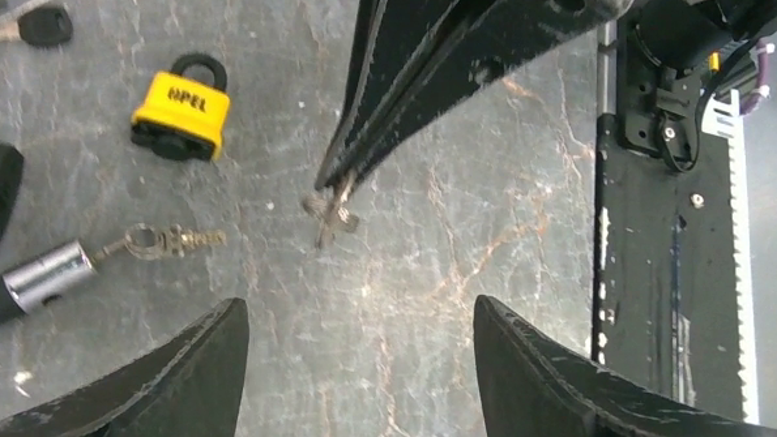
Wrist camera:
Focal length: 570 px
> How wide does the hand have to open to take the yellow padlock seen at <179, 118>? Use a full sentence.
The estimated width of the yellow padlock seen at <179, 118> is 4.5 centimeters.
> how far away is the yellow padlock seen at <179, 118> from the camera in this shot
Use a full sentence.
The yellow padlock seen at <179, 118> lies at roughly 31.3 centimeters from the camera.
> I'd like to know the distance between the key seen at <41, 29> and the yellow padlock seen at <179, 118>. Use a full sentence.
The yellow padlock seen at <179, 118> lies at a distance from the key seen at <41, 29> of about 10.6 centimeters.
